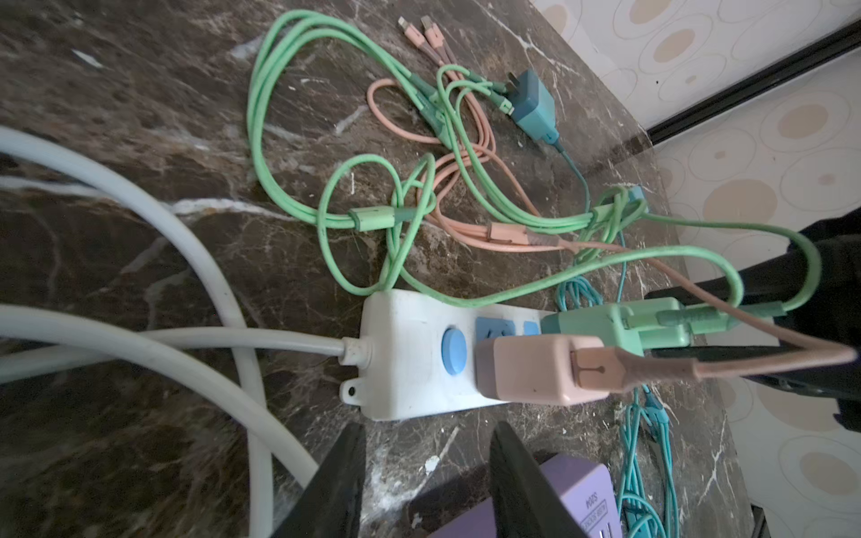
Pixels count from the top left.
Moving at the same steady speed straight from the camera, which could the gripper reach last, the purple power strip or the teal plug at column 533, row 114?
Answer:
the teal plug
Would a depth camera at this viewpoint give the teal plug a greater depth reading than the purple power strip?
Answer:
yes
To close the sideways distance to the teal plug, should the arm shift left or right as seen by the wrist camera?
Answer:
right
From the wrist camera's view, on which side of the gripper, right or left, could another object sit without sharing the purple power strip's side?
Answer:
left
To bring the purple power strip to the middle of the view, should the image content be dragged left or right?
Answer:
left
